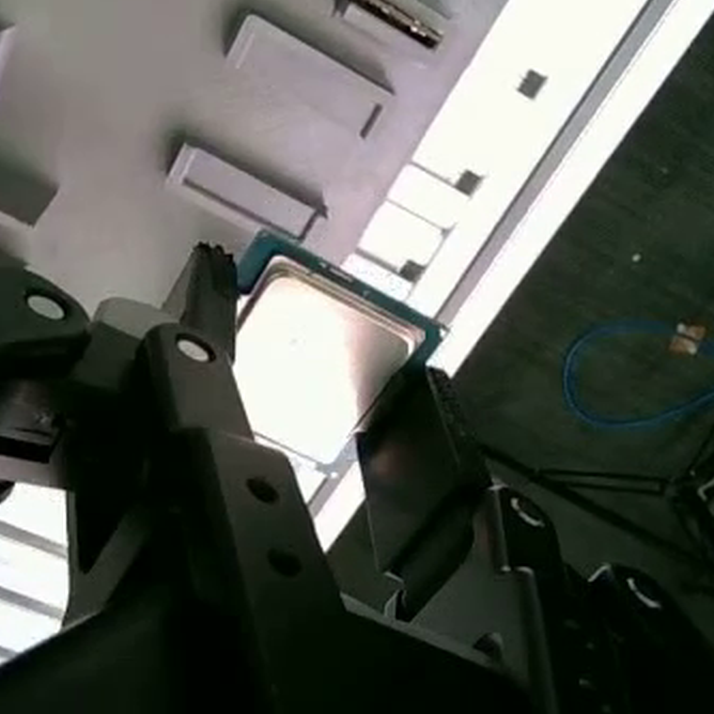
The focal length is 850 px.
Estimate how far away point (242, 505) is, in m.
0.084
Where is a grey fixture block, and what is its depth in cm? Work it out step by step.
Position in the image: (266, 52)
Edges: (239, 36), (380, 116)
Size in the image = √((380 - 239)² + (116 - 36)²) = 162 px
Real size ≈ 5.4 cm
Distance from the camera = focal length × real size / size in the image = 850 × 5.4 / 162 = 28.3 cm
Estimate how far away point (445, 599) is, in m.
0.115
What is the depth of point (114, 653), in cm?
7.2
